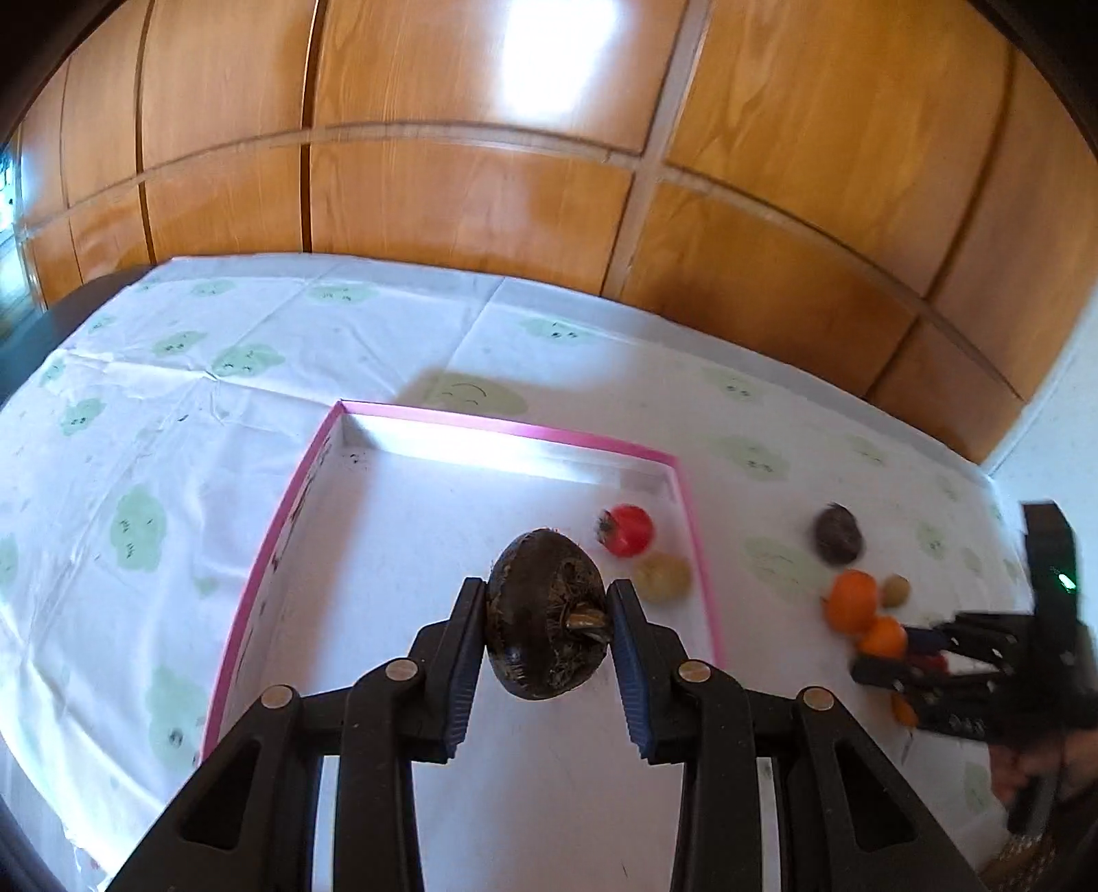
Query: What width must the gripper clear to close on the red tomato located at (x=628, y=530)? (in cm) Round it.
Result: Roughly 3cm
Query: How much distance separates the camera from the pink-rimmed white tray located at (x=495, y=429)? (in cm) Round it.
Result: Roughly 21cm
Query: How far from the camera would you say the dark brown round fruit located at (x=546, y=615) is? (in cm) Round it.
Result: Roughly 11cm
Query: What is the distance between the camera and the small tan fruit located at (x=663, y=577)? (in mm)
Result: Roughly 183mm
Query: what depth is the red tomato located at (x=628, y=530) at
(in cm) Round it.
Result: Roughly 19cm
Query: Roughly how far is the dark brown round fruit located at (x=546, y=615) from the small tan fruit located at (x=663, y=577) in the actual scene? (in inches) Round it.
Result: Roughly 4in
